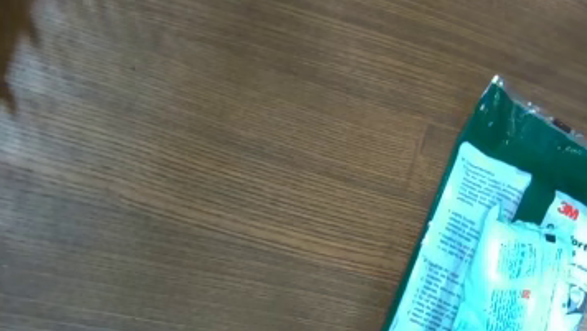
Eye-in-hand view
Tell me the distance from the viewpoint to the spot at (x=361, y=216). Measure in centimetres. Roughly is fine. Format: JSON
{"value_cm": 32}
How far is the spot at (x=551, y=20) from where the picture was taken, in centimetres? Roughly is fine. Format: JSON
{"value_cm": 35}
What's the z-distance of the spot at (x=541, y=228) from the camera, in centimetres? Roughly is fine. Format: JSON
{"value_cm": 30}
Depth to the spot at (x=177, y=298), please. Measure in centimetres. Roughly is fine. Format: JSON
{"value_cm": 30}
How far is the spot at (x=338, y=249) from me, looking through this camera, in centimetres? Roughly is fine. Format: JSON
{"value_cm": 31}
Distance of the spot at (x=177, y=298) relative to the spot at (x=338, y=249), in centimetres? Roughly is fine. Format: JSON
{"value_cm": 10}
